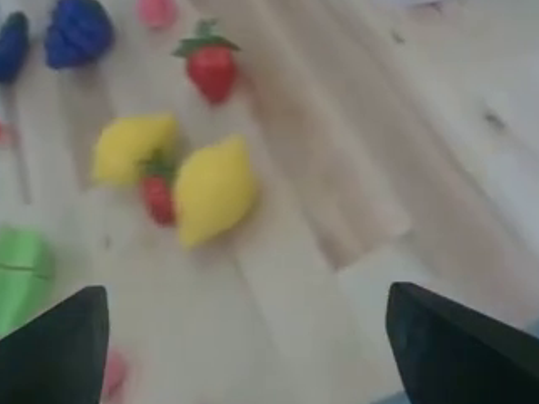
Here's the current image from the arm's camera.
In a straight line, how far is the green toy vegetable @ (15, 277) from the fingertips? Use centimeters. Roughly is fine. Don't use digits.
Twenty-seven centimetres.

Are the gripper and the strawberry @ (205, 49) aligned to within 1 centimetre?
No.

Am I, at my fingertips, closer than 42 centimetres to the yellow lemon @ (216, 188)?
Yes.

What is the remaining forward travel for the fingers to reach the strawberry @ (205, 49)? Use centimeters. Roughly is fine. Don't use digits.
Twenty-six centimetres.

